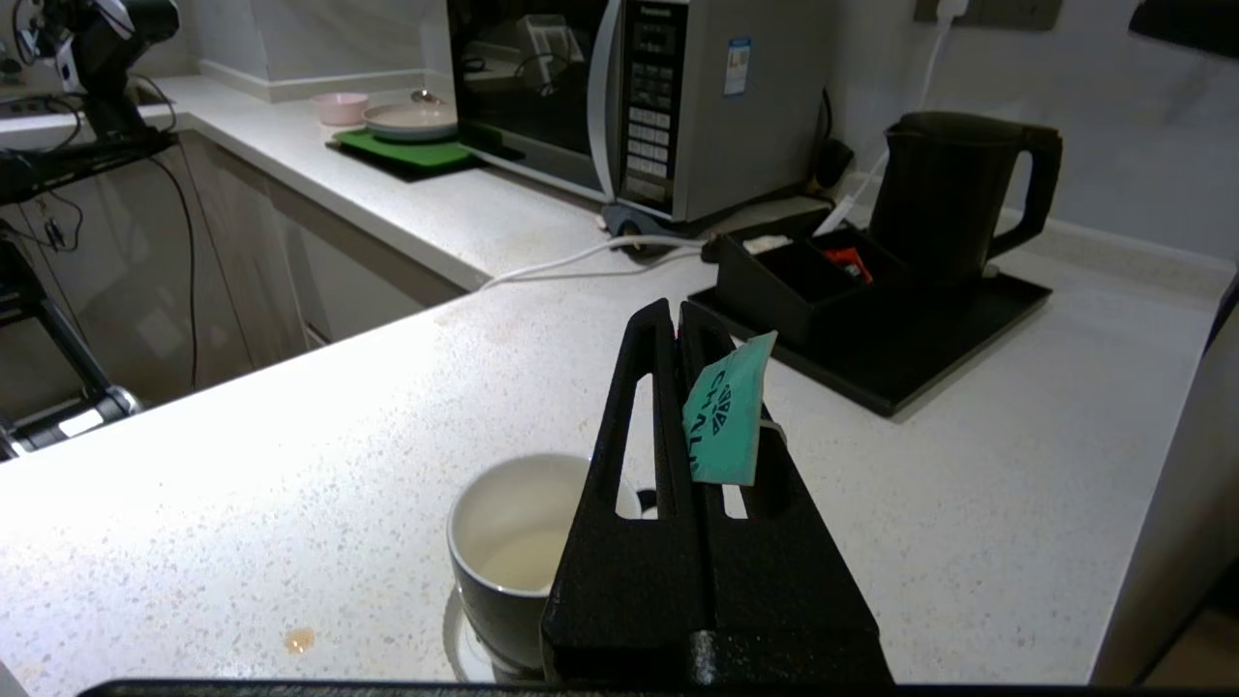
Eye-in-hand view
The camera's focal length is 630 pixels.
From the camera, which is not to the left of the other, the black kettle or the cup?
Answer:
the black kettle
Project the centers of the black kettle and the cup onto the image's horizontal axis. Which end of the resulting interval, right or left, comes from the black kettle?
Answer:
right
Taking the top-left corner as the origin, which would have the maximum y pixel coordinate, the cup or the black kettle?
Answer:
the cup
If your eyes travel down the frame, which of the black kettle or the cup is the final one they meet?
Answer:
the cup
